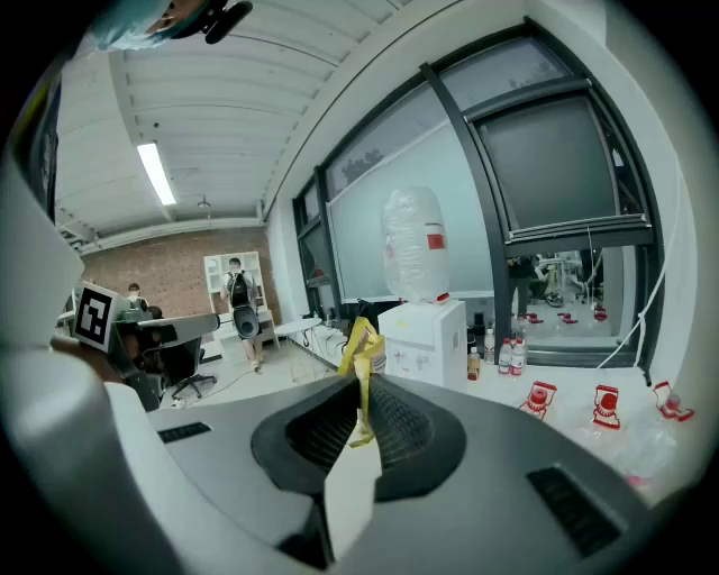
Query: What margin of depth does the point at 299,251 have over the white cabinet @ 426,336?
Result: About 7.5 feet.
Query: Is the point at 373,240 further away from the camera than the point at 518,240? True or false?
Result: true
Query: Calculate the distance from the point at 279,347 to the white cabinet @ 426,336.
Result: approx 10.5 feet
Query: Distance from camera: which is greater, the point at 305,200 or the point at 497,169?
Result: The point at 305,200, it's more distant.
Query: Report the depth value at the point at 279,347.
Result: Around 9.9 feet.
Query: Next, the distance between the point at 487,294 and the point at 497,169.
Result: It's about 2.5 feet.
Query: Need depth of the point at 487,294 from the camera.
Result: 3.1 feet.
